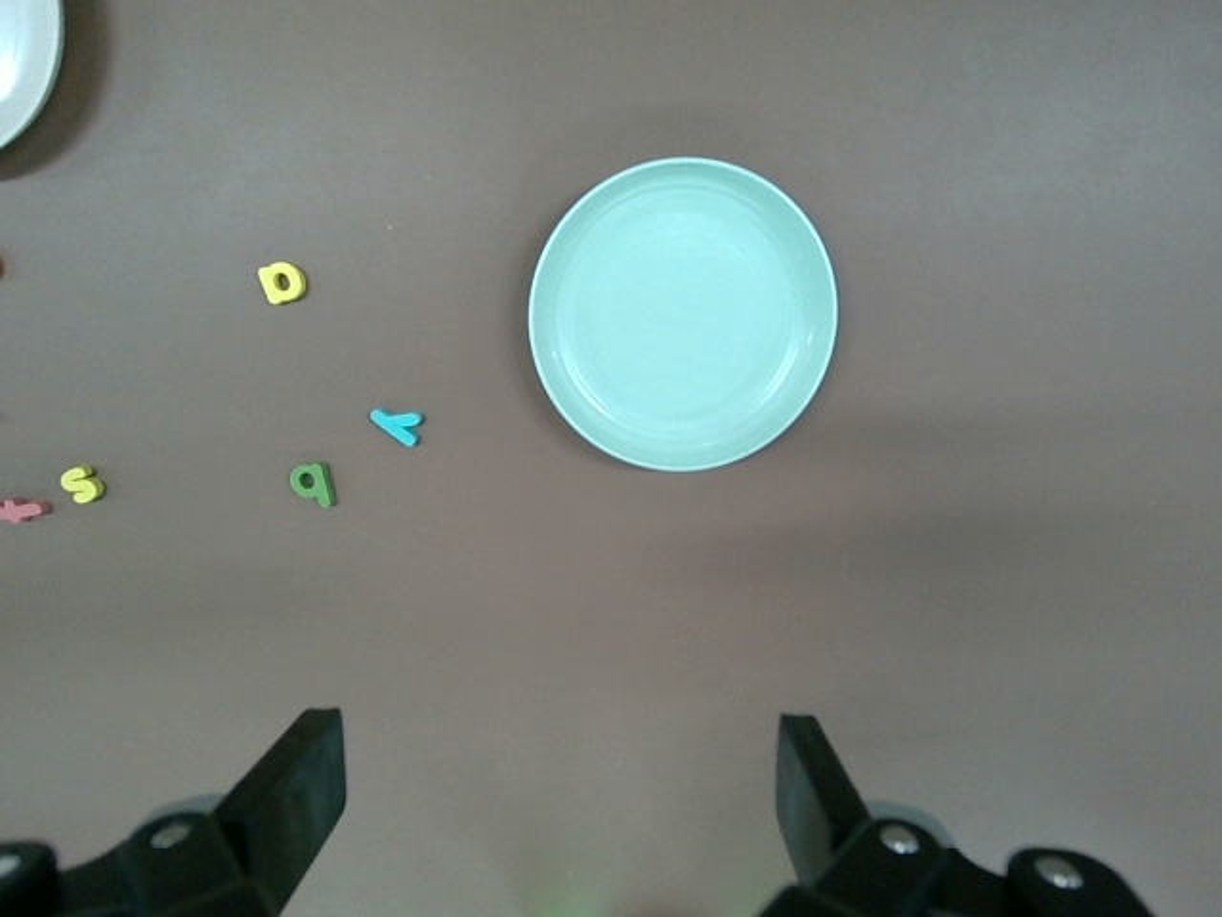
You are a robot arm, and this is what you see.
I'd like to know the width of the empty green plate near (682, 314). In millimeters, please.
199mm.
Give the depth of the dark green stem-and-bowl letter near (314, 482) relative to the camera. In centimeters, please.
52.0cm.
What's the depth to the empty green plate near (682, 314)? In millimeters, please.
493mm.
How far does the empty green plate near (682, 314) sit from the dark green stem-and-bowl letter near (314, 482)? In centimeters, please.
28.2cm.
